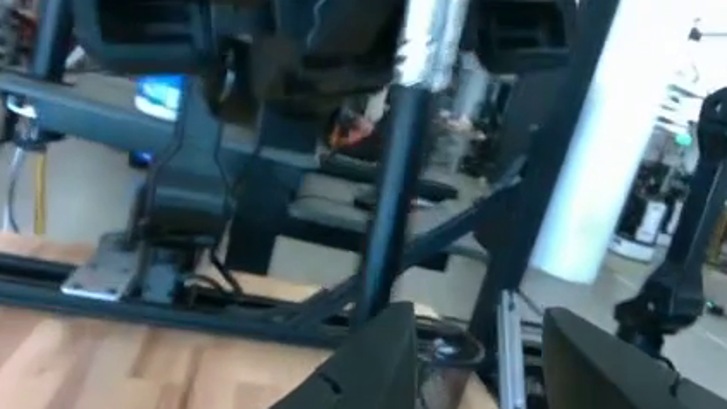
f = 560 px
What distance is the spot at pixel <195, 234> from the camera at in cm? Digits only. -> 56.1
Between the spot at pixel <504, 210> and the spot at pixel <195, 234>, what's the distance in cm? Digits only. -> 32.3
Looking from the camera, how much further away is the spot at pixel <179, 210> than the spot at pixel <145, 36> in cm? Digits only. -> 35.3
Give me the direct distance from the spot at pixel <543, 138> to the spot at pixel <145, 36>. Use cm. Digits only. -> 48.3
